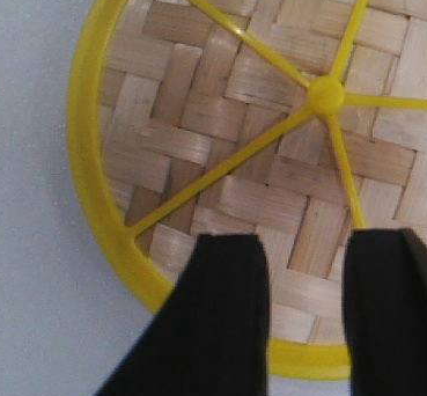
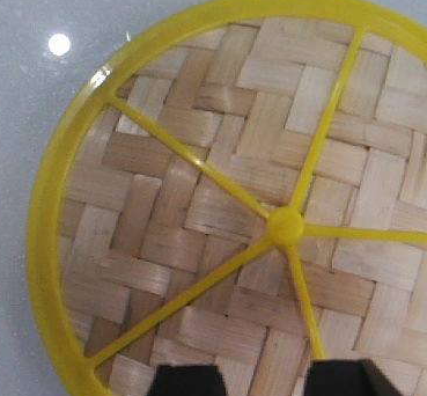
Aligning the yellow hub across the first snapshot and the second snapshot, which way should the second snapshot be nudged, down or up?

up

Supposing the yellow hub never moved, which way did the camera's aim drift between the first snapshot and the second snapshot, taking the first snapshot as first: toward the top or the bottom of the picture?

the top

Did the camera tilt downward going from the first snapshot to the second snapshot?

no

